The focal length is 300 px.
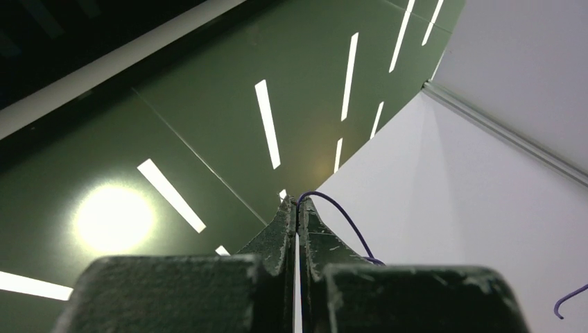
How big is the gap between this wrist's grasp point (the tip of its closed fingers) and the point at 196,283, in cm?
11.7

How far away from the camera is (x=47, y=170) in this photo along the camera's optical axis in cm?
100.1

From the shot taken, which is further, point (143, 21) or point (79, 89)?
point (143, 21)

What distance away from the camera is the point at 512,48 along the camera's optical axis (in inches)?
28.19

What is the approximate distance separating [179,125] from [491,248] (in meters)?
1.040

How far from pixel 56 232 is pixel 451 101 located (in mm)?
1265

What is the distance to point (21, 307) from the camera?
0.791 metres

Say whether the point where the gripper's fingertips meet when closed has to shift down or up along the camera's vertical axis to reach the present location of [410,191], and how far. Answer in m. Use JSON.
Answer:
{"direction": "down", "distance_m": 0.048}

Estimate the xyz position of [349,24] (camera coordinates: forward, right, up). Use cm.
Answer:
(137.6, 23.5, 65.5)

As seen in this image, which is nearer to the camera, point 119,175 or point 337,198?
point 337,198

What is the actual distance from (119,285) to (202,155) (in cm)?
104.6

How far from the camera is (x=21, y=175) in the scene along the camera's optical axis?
989mm

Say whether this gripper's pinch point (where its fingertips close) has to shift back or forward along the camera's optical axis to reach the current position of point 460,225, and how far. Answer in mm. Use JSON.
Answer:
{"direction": "forward", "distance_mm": 595}

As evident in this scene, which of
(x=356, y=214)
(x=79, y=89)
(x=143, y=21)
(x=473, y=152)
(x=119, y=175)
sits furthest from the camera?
(x=143, y=21)

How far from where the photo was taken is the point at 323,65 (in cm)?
124.7

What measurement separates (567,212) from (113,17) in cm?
160.5

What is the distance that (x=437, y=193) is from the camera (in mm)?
791

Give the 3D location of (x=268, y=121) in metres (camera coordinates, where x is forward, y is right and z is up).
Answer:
(1.103, -0.111, 0.164)

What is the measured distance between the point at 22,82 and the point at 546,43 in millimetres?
1580

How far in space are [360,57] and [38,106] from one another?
49.11 inches

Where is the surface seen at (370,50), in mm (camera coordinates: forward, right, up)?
(1286, 309, 497)

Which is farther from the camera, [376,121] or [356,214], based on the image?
[376,121]

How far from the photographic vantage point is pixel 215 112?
1.126m

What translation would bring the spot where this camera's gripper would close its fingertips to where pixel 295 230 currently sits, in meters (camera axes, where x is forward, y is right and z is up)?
(-0.047, -0.001, -0.003)

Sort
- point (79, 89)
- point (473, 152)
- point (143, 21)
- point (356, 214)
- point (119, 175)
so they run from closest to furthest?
point (356, 214) → point (473, 152) → point (119, 175) → point (79, 89) → point (143, 21)

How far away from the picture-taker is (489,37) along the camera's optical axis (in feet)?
2.422

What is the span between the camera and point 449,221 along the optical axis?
0.751 metres
